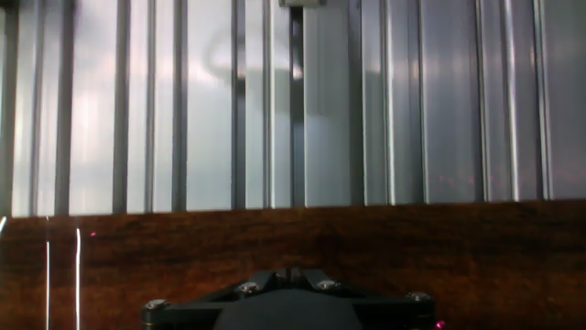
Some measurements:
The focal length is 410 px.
camera to pixel column 369, row 26 distance pls
Round it. It's 28 cm away.
Would you say pixel column 476, row 82 sits under 60 cm away from the camera? Yes or no? Yes.
Distance between pixel column 369, row 26 and pixel column 371, row 117 please
Round it. ~6 cm
Could you work out the distance between pixel column 430, row 236 and pixel column 476, row 82? Round it. Approximately 11 cm.
